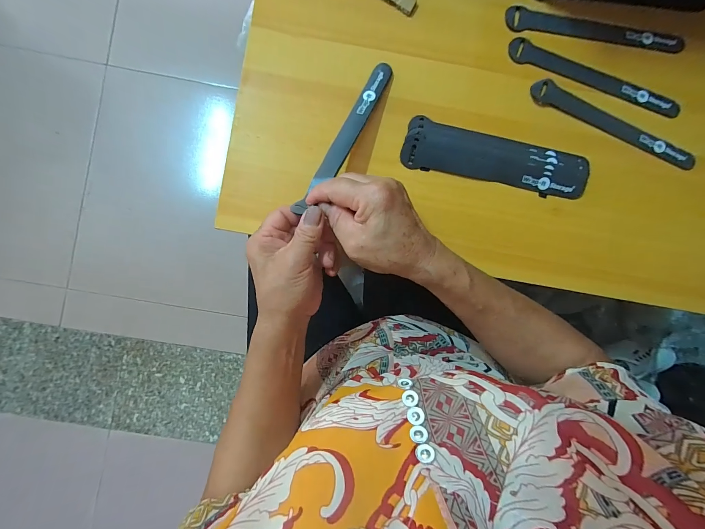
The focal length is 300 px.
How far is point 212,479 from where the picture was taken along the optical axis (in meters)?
0.281

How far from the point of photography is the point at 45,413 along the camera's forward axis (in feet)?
2.700

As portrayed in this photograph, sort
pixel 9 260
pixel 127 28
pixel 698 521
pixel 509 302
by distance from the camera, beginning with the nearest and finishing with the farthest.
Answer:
pixel 698 521, pixel 509 302, pixel 127 28, pixel 9 260

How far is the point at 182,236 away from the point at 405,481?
84.5cm

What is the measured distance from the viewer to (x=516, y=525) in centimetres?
15.8

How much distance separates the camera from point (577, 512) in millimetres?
156

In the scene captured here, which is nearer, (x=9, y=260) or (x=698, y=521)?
(x=698, y=521)

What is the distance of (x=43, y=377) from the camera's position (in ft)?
2.693

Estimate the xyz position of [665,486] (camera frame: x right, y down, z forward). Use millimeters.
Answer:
(165, 117, 160)

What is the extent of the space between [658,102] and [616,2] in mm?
115

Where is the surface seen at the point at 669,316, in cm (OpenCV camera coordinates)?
(76.3, 12.6, 72.9)

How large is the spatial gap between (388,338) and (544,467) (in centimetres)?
17.9

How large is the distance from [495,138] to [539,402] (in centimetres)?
26.1

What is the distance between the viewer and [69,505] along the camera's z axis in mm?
1063

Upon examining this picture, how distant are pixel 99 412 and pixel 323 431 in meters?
0.937

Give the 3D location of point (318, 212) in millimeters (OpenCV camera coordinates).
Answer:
(-29, -44, 260)

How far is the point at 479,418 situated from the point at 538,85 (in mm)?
340

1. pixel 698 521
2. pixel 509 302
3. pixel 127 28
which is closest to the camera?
pixel 698 521

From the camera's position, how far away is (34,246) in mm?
1053

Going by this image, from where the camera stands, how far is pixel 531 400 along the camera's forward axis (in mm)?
204

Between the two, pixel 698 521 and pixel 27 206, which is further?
pixel 27 206

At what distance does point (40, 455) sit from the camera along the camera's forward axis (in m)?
1.022

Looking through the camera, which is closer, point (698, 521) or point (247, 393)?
point (698, 521)
